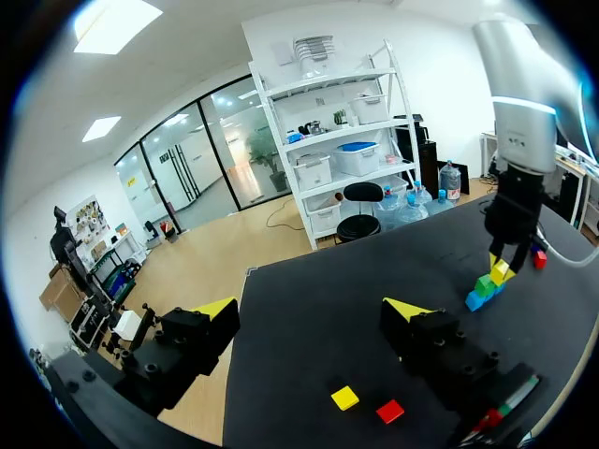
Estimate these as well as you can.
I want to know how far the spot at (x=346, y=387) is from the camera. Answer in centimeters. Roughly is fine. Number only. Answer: 22
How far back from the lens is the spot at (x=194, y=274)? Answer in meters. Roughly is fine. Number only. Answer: 2.06
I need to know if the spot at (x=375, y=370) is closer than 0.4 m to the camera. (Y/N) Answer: Y.
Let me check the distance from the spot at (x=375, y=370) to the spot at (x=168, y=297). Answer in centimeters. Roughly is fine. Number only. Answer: 238
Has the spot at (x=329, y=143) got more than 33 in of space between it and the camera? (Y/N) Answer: Y.
